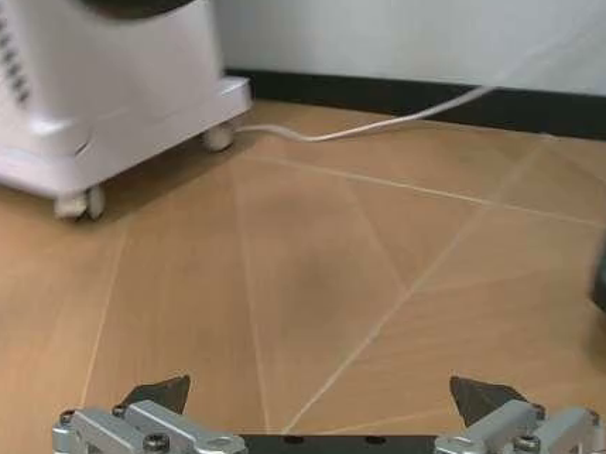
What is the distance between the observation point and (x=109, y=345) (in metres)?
0.483

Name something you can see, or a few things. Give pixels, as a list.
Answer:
- white cable (452,101)

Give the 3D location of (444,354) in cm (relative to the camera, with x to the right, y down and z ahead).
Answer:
(11.1, 10.1, 43.4)

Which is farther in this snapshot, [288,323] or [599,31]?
[599,31]

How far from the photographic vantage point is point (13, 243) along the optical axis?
0.670 meters

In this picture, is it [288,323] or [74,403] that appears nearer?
[74,403]

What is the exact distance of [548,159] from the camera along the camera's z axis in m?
0.724

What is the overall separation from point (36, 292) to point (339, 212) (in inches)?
13.55

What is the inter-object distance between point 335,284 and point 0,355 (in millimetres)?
312

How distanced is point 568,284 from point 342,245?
0.220m

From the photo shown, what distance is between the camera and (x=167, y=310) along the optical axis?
0.521m

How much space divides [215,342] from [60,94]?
1.084 ft

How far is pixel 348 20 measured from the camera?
916 mm

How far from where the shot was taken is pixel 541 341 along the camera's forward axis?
0.436 meters

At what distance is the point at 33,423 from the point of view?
412 mm

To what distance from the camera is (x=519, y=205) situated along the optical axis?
62.8cm

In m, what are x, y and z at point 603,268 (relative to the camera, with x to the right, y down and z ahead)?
(0.201, 0.028, 0.370)

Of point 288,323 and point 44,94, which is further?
point 44,94
